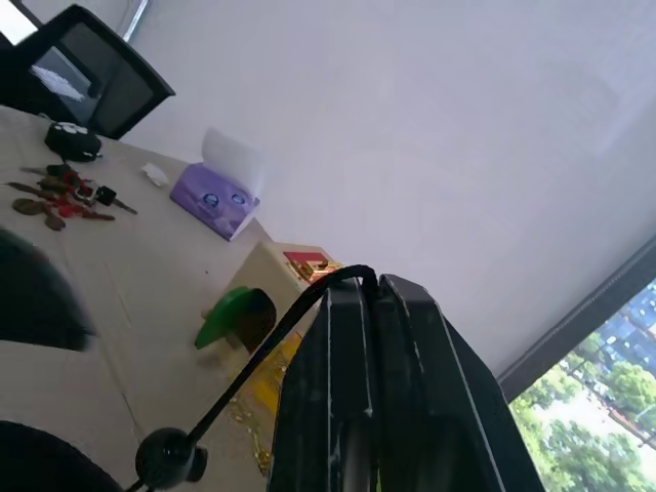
how far past the spot at pixel (213,353) is the spot at pixel (376,106), depth-wise Roughly 0.407 m farther from the camera.
Please estimate how far the spot at pixel (111,41) lies from the spot at pixel (53,28). They're about 0.161 m apart.
Which one's nearer, the spot at pixel (372,33) or the spot at pixel (111,41)? The spot at pixel (372,33) is the nearer one.
Pick the nearer of the spot at pixel (218,147) and the spot at pixel (53,28). The spot at pixel (218,147) is the nearer one.
Need depth of the spot at pixel (106,172) from the camera. Looks like 0.563 m.
I'm wondering how far the spot at pixel (372,33) is from the spot at pixel (213,353). My estimate is 0.708 m.
